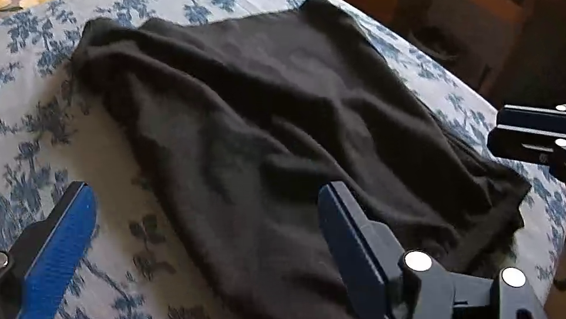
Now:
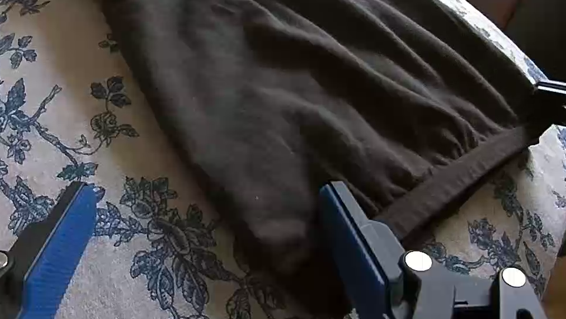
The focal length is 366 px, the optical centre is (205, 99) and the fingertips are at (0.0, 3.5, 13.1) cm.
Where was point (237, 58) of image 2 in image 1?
[254, 196]
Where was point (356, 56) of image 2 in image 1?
[355, 178]
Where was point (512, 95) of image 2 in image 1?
[491, 180]
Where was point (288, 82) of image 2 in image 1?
[299, 216]
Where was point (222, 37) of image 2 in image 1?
[239, 176]
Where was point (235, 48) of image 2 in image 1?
[251, 186]
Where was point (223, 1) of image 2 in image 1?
[239, 139]
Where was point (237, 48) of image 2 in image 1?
[252, 186]
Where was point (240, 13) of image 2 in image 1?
[253, 150]
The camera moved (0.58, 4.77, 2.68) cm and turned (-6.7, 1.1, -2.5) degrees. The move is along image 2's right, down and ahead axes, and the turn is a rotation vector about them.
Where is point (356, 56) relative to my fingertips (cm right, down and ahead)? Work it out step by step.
Match in image 1: (355, 178)
Lens distortion: too large to triangulate
Depth by eye ≈ 16.5 cm
Right of the camera ≈ 7.3 cm
Down from the camera ≈ -2.1 cm
Offset = (right, down, depth) - fingertips = (7.3, -2.1, 16.5) - (0.0, 3.5, 13.1) = (7.3, -5.6, 3.4) cm
Is that point where the fingertips would close? no
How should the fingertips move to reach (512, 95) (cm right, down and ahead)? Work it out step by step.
Match in image 1: (491, 180)
Lens distortion: too large to triangulate
Depth by eye ≈ 15.6 cm
Right of the camera ≈ 17.8 cm
Down from the camera ≈ -0.2 cm
Offset = (right, down, depth) - fingertips = (17.8, -0.2, 15.6) - (0.0, 3.5, 13.1) = (17.8, -3.7, 2.5) cm
Is that point where the fingertips would close? no
